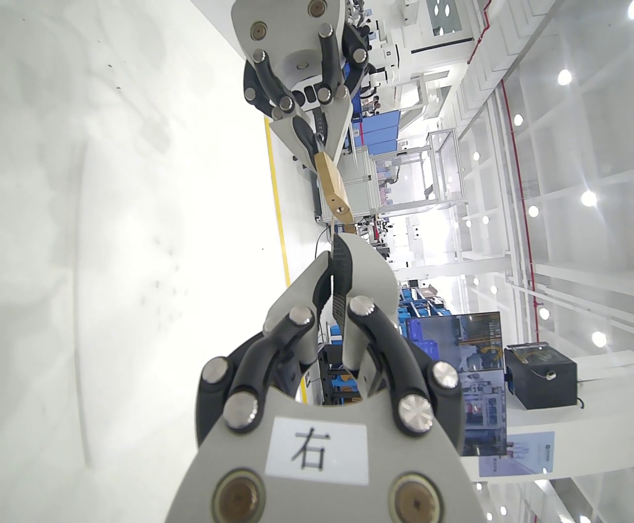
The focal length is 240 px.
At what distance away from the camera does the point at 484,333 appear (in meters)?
1.941

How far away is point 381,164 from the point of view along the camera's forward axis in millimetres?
3450

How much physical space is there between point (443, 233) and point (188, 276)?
732.2cm

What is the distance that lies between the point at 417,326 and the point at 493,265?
4.452 meters

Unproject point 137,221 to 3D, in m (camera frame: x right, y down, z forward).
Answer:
(-0.200, -0.031, 0.248)

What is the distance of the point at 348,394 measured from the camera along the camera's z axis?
2.467 meters

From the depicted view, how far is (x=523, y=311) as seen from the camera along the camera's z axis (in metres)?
4.692

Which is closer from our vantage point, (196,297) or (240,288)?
(196,297)

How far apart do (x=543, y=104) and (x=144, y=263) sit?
608.5 centimetres

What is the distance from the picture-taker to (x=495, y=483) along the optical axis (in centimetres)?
251.5

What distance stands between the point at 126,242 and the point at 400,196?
3605 mm

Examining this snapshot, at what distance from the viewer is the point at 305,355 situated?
87 millimetres

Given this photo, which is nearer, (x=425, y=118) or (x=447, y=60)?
(x=447, y=60)

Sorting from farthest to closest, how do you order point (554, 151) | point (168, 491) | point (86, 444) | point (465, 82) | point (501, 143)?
point (465, 82), point (501, 143), point (554, 151), point (168, 491), point (86, 444)

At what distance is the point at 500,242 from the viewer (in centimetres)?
541.4

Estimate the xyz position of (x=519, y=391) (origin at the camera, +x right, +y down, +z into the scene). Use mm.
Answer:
(2472, 1759, 2738)

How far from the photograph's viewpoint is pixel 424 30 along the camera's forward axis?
5.190 metres

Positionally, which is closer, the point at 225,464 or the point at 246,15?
the point at 225,464

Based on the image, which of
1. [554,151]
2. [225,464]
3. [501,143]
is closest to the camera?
[225,464]

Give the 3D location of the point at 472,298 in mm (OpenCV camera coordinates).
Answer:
(4112, 1330, 6246)

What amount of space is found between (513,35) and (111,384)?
6324 mm

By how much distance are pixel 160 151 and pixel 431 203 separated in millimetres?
3331

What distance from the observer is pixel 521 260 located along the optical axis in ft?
15.294
